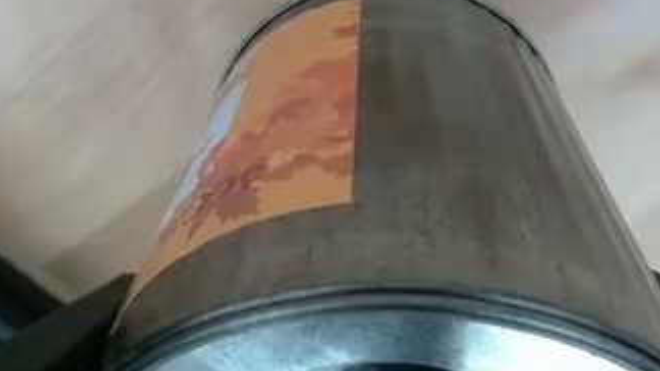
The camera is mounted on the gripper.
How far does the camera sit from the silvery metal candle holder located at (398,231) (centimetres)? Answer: 6.7 cm
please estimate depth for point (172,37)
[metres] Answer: 0.174 m
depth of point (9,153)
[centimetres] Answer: 19.1 cm
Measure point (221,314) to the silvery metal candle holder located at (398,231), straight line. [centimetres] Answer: 1.9 cm
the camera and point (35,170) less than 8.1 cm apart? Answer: no
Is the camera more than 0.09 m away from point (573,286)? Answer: no
